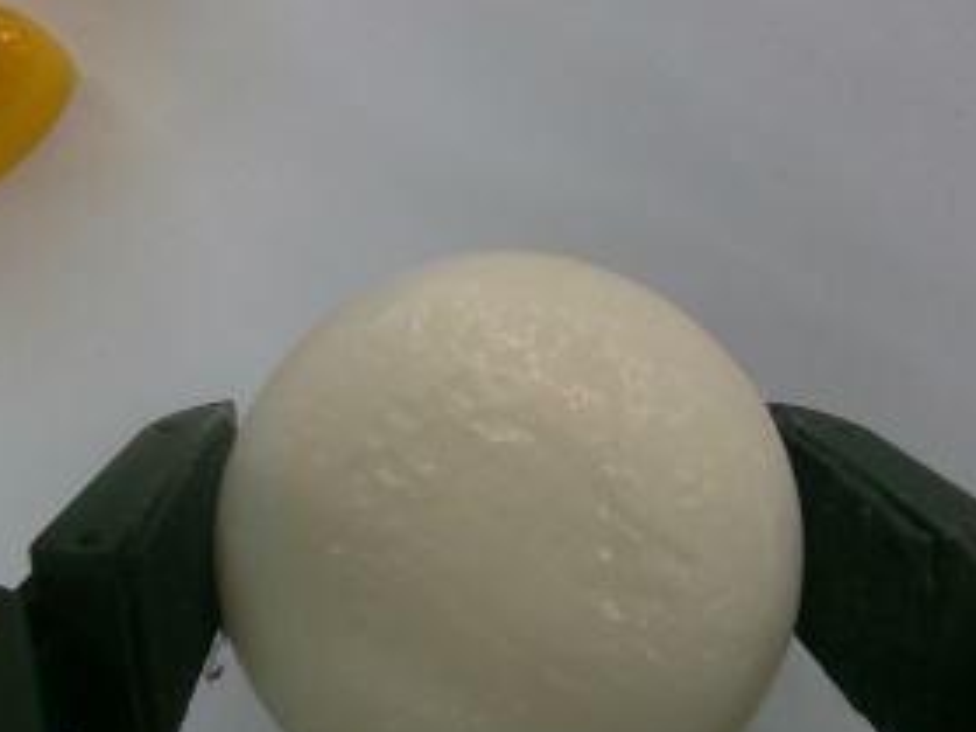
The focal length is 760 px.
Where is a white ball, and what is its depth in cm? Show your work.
Location: (512, 534)
Edges: (218, 544), (799, 544)
Size in the image = 799 - 218 = 581 px
True size ≈ 6.1 cm
Distance from the camera = focal length * true size / size in the image = 760 * 6.1 / 581 = 8.0 cm
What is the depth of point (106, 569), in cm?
6.4
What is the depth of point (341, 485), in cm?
7.5
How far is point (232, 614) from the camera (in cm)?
8.2
